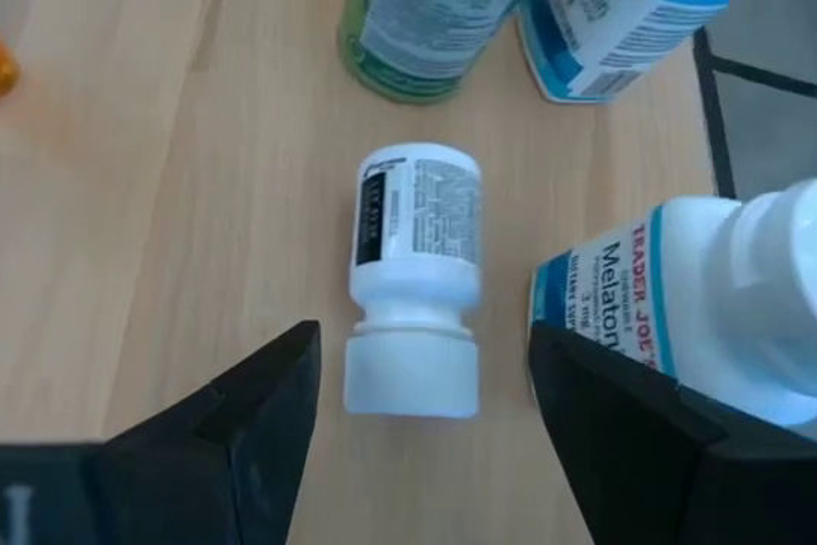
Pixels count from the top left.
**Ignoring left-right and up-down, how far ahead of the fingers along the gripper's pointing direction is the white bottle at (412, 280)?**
0.9 cm

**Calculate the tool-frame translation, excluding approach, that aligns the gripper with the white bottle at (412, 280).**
0.1 cm to the left and 1.4 cm up

